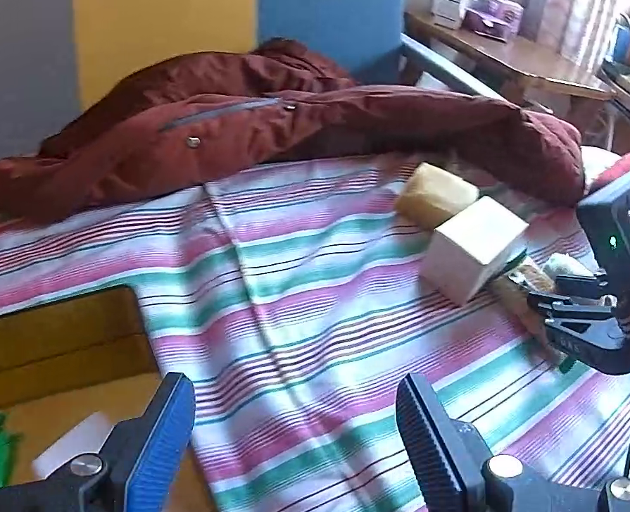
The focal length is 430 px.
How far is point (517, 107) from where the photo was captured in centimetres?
45.4

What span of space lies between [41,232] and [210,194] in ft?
0.550

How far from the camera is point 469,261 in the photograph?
328 mm

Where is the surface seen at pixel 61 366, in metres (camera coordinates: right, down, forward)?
(-0.173, 0.076, 0.253)

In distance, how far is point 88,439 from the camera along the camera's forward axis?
203mm

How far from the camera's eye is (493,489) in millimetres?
70

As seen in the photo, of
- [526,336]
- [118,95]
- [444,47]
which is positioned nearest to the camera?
[526,336]

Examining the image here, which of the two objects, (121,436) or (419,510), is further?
(419,510)

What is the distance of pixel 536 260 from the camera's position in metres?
0.413

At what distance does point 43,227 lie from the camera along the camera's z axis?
1.128 feet

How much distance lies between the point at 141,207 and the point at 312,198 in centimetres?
16.5

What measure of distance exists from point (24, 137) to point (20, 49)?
0.194 meters

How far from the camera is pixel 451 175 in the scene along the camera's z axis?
0.417 meters

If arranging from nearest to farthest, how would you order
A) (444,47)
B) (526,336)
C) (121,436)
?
(121,436)
(526,336)
(444,47)

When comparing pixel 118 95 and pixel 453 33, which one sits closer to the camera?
pixel 118 95

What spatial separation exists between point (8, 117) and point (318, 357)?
2.784ft

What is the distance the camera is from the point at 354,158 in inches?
19.43

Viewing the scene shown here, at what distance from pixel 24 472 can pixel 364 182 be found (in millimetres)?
408

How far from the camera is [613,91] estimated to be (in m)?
1.064

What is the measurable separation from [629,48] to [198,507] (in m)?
2.356

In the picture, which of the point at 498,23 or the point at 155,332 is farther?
the point at 498,23

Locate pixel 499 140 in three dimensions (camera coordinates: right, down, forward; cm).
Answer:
(22.6, -14.1, 48.1)

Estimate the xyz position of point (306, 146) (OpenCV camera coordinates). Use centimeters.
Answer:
(-0.9, -12.0, 46.7)
